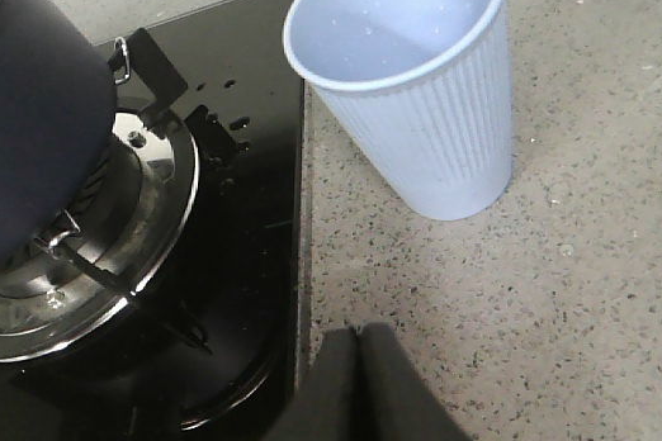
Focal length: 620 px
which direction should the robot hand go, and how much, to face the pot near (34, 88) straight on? 13.5 centimeters left, 2.5 centimeters up.
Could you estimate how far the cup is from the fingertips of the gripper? 19.2 centimeters.
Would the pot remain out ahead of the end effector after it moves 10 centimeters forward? Yes.
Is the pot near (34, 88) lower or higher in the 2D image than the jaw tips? Higher.
